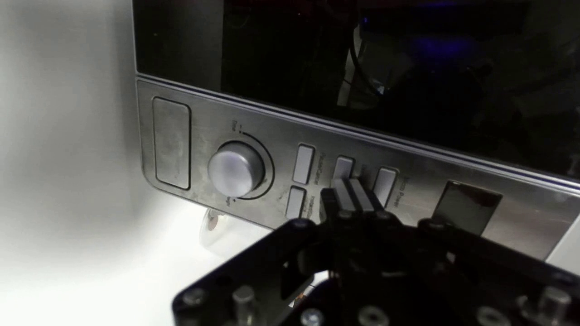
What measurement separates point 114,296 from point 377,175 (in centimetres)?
23.0

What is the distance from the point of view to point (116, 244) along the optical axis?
24.9 cm

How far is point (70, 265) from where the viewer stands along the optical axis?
212 mm

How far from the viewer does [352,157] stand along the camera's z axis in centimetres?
17.2

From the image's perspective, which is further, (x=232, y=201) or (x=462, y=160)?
(x=232, y=201)

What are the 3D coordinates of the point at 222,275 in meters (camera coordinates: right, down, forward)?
(-0.019, 0.031, 0.094)

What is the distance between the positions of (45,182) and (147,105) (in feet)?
0.228

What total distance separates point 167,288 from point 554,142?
34.5 centimetres

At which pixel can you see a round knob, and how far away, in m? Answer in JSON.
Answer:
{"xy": [235, 169], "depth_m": 0.190}

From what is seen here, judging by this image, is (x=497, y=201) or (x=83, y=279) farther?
(x=83, y=279)

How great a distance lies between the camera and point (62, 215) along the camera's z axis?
0.639 ft

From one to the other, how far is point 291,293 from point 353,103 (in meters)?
0.093

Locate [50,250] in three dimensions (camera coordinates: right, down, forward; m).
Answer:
(-0.140, 0.050, 0.194)

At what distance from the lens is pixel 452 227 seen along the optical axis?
0.405 ft

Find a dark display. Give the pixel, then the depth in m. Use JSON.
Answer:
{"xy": [469, 205], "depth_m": 0.159}

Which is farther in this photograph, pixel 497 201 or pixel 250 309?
pixel 497 201

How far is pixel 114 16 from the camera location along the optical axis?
0.189 metres

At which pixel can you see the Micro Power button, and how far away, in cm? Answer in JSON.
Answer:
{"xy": [384, 185], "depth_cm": 17.0}

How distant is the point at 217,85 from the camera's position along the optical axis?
0.604ft

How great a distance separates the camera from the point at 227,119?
0.624 feet
